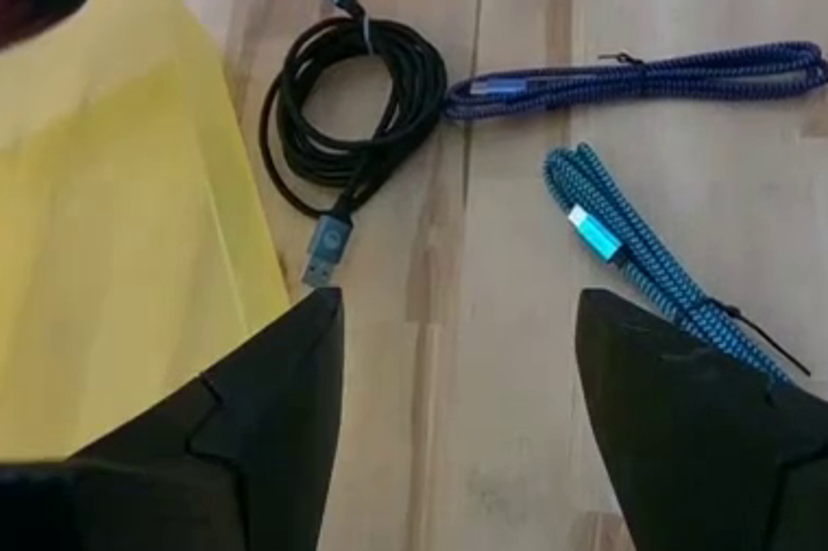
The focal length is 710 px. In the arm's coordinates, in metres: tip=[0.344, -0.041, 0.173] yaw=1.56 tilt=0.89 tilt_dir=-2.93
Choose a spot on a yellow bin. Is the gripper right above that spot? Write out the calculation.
Yellow bin: at (59, 273)
Spot straight below the gripper: (552, 474)
Gap right in the picture: about -0.238 m
Gap up in the picture: about 0.105 m
Picture right, in the arm's axes = (cos(yaw), sin(yaw)) = (cos(1.56), sin(1.56)) = (0.011, 1.000)
Picture up, in the arm's axes = (-sin(yaw), cos(yaw)) = (-1.000, 0.011)
Move = gap right * picture right + gap up * picture up = -0.238 * (0.011, 1.000) + 0.105 * (-1.000, 0.011) = (-0.108, -0.237) m
Goal = tip + move = (0.344, -0.041) + (-0.108, -0.237) = (0.236, -0.278) m
Length of the move = sqrt((-0.108)^2 + (-0.237)^2) = 0.260 m
Lined up (within 0.02 m)? 0.260 >= 0.02, so no
